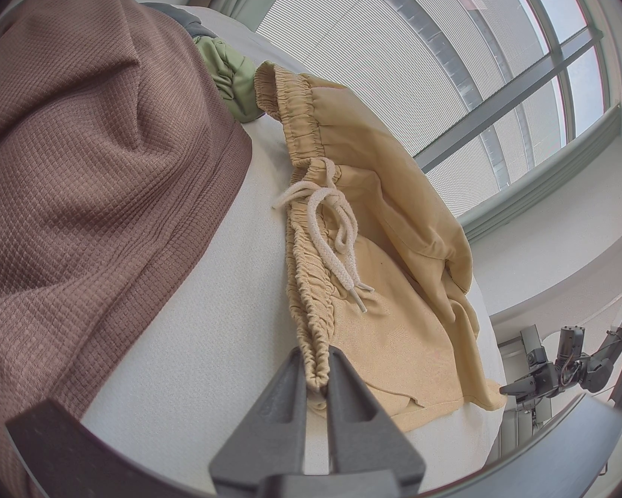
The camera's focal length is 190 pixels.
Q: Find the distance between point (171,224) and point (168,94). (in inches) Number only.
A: 3.1
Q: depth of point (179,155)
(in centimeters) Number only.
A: 8.0
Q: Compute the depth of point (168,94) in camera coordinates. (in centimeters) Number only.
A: 7.5
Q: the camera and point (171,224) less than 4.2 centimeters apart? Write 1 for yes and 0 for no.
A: 0
